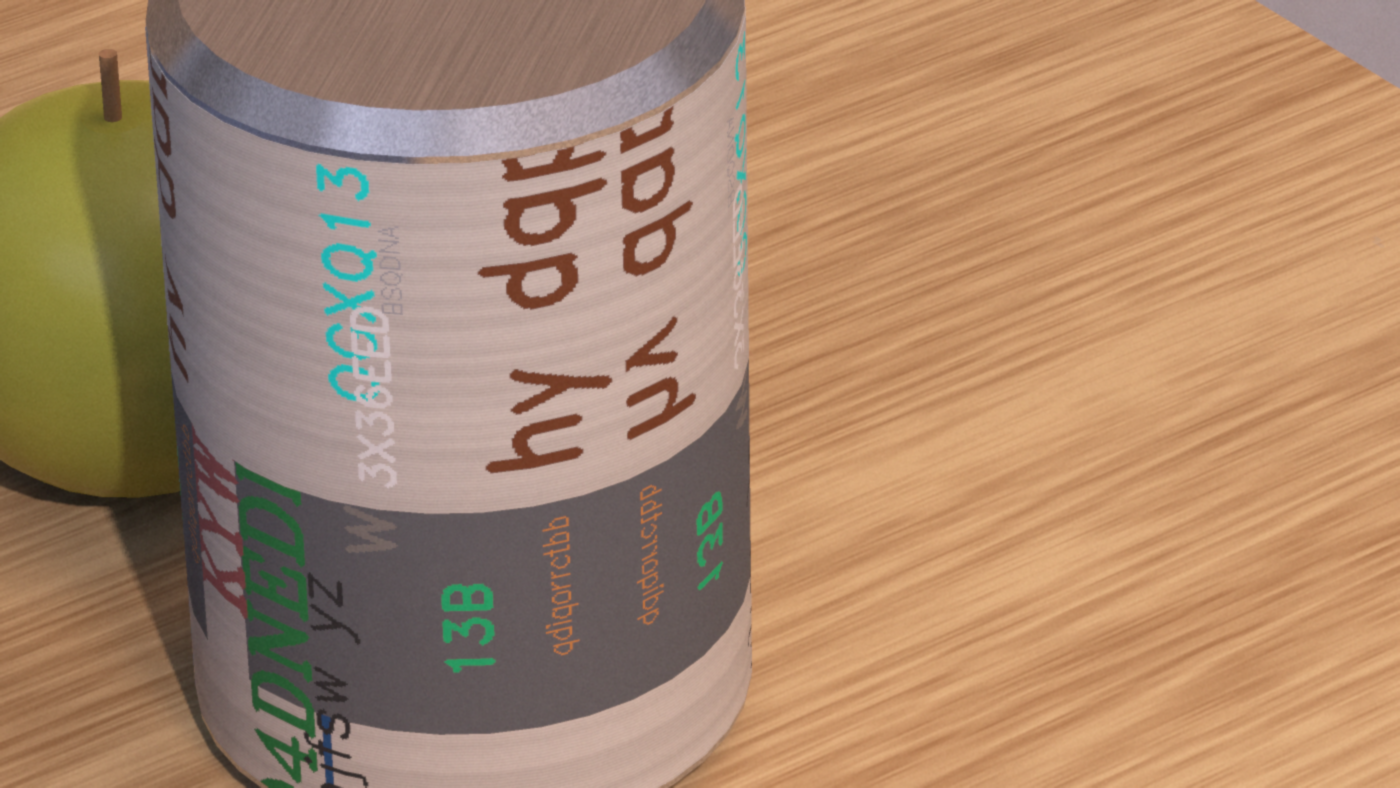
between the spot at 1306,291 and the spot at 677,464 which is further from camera spot at 1306,291
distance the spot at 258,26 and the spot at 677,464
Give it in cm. 7.7
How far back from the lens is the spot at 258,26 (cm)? 69.1
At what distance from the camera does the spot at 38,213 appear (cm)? 77.0
